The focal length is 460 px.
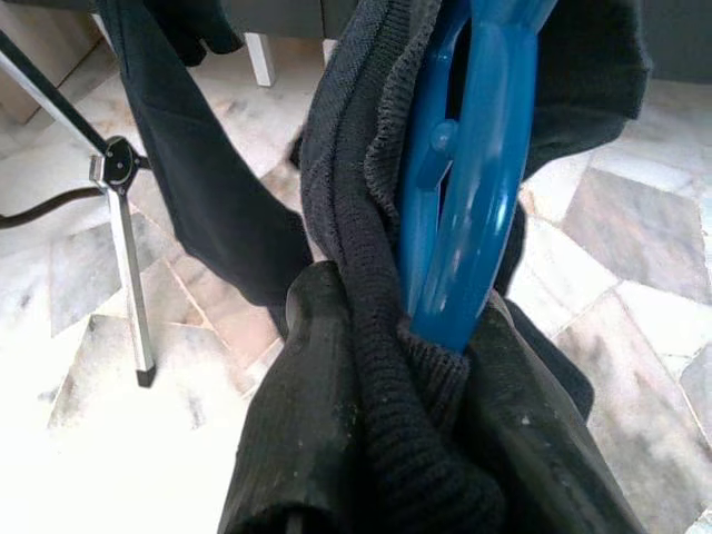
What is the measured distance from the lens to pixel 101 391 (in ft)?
2.594

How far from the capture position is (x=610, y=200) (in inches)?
37.81

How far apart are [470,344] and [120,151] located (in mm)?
719

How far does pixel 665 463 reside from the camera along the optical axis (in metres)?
0.701

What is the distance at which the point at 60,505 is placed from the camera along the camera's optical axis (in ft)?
2.319

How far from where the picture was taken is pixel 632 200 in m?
0.959

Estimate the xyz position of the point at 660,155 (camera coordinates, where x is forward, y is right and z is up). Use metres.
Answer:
(1.019, 0.683, 0.256)

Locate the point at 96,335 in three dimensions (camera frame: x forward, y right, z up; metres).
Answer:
(0.843, -0.497, -0.128)

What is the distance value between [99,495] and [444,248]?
2.814ft

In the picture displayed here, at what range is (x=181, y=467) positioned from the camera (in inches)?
28.51

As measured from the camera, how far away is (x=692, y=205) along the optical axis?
37.29 inches

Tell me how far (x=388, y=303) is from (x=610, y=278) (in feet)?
3.060

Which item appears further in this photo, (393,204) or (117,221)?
(117,221)

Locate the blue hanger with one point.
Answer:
(467,213)

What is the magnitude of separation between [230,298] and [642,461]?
753 mm

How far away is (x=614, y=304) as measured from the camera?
0.842m

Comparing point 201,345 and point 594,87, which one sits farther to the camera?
point 201,345

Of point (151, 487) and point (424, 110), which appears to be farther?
point (151, 487)
